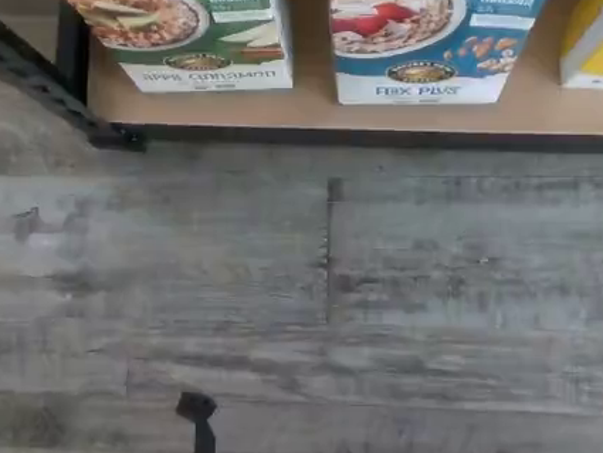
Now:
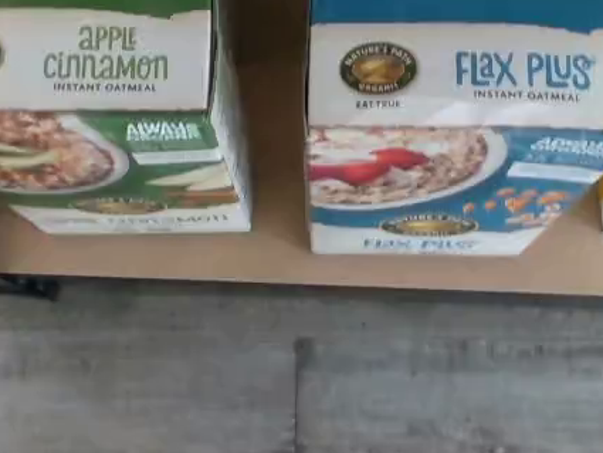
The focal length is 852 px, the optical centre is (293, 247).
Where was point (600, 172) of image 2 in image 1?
[532, 19]
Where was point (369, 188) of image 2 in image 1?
[375, 38]
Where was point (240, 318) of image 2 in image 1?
[285, 164]
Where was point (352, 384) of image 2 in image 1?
[371, 212]
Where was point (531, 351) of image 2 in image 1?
[510, 186]
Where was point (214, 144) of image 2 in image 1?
[268, 5]
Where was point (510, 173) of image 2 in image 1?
[471, 24]
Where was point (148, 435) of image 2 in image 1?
[216, 251]
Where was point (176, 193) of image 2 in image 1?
[239, 49]
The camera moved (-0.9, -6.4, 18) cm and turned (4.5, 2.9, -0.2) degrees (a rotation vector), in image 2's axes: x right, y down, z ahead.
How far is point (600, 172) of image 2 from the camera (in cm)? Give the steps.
In image 1: (532, 19)
Lens distortion: small
With the camera's turn undone = (532, 19) rotated by (-4.5, -2.9, 0.2) degrees = (483, 93)
Shift in x = 483 - 600 = -117 px
Pixels from centre = 483 - 293 = 190 px
Depth = (focal length * move right - pixels from centre * move ahead) / shift = (852 * (-0.9) - 190 * 18) / (-117) = (-766.8 - 3420) / (-117) = -4186.8 / (-117) = 35.8 cm
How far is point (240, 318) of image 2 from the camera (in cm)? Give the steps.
In image 1: (285, 164)
Lens distortion: small
With the camera's turn undone = (285, 164) rotated by (-4.5, -2.9, 0.2) degrees = (242, 231)
Shift in y = 231 - 318 = -87 px
Pixels from centre = 231 - 247 = -16 px
Depth = (focal length * move down - pixels from centre * move ahead) / shift = (852 * (-6.4) - (-16) * 18) / (-87) = (-5452.8 - (-288)) / (-87) = -5164.8 / (-87) = 59.4 cm
